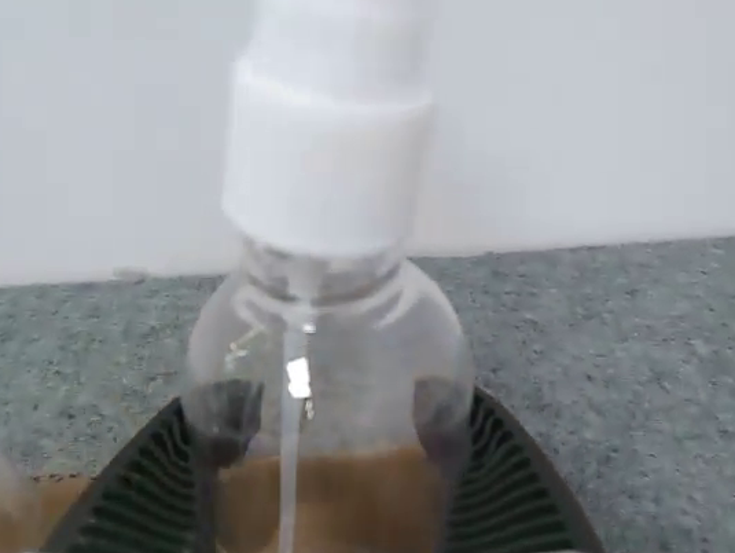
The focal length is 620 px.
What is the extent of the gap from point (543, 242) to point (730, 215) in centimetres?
9.9

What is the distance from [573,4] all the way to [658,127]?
0.079 metres

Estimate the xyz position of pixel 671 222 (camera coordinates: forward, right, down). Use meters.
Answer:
(0.325, 0.158, -0.028)

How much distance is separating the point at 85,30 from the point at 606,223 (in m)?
0.254

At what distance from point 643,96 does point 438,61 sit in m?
0.097

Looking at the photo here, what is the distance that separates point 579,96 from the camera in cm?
26.9

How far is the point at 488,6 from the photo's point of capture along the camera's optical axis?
23.7 centimetres

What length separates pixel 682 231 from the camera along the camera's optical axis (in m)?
0.329

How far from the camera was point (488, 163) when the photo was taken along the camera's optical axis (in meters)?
0.284

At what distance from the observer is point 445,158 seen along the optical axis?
0.920 ft

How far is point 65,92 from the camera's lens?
0.243 m

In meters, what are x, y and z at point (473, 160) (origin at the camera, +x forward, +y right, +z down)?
(0.282, 0.048, -0.053)

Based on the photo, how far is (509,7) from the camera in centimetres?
23.8

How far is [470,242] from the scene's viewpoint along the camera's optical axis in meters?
0.316

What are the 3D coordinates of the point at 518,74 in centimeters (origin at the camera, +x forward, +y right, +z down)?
(25.8, 6.3, -8.4)

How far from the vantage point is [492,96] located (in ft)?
0.862

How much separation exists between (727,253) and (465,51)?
18.2 centimetres

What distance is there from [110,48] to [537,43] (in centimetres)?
16.7
